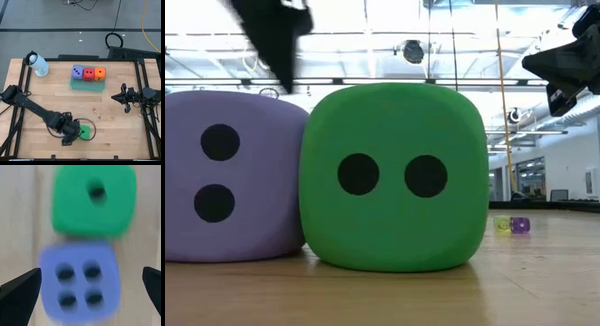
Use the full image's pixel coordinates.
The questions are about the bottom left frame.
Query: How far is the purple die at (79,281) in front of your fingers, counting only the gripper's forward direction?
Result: 13 millimeters
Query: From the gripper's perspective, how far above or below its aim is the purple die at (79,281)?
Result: 17 millimeters down
